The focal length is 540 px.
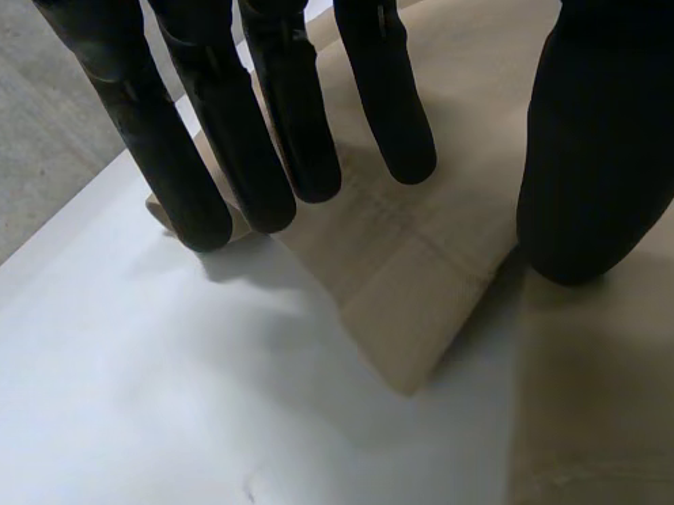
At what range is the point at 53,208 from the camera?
576 mm

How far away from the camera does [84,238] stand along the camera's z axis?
1.349 ft

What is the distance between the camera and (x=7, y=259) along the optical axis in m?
0.553

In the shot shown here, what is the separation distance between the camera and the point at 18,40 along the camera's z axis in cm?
54.3

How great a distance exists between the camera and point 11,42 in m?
0.539

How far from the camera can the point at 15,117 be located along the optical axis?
0.547 meters

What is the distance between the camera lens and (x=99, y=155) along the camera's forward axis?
0.600 meters
